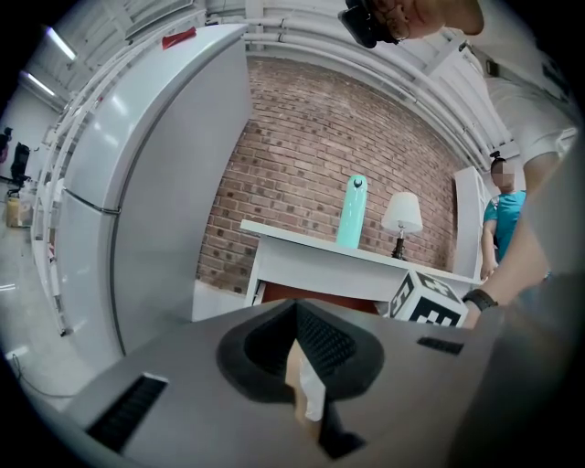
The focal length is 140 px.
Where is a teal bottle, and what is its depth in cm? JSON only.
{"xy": [352, 212], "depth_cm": 36.0}
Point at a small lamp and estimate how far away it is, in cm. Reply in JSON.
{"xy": [402, 216], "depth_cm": 53.1}
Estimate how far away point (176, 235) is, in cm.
43.9
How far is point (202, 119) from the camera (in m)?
0.36
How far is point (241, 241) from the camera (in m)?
0.74
